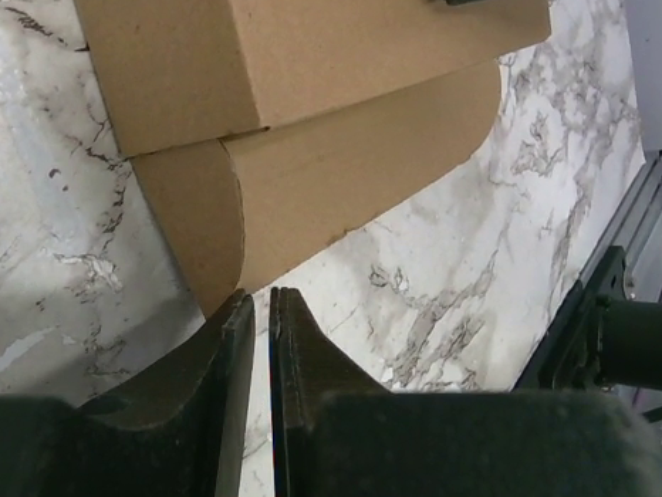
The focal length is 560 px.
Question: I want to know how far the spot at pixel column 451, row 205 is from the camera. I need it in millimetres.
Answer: 277 mm

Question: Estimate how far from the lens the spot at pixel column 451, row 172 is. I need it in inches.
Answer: 10.9 in

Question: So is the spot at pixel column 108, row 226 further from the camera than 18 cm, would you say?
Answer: no

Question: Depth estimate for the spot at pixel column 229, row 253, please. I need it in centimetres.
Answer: 13.2 cm

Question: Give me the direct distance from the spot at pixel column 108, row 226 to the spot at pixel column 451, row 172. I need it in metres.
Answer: 0.184 m

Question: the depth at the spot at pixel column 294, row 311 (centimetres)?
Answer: 12.2 cm

